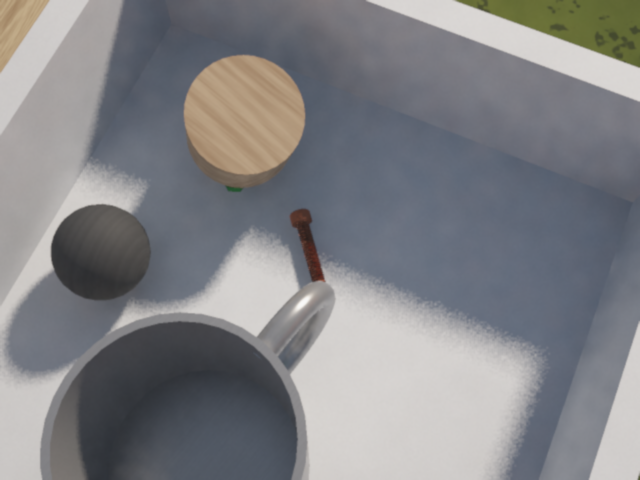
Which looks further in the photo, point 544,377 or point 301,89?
point 301,89

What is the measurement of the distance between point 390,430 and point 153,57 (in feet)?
0.68

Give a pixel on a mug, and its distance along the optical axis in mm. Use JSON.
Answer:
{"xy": [188, 399], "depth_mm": 337}

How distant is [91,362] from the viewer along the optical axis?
0.880ft

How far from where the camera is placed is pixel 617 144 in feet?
1.11

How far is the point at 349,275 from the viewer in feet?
1.18

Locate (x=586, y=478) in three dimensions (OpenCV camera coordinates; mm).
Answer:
(85, 76, 264)

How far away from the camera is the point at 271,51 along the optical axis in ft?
1.28

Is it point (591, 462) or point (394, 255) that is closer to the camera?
point (591, 462)

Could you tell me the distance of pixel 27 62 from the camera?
0.31 metres

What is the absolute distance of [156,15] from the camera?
0.39m

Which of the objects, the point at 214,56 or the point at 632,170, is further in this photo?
the point at 214,56

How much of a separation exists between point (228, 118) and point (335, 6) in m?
0.06

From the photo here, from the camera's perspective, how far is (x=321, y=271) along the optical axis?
35.4 centimetres

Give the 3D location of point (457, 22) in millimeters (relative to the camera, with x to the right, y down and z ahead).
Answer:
(53, -84, 321)

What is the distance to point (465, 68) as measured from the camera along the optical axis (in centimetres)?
33.7

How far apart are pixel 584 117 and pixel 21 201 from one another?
229mm

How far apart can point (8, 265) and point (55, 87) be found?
78mm

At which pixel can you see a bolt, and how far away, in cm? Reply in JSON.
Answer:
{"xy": [307, 242], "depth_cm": 35.8}
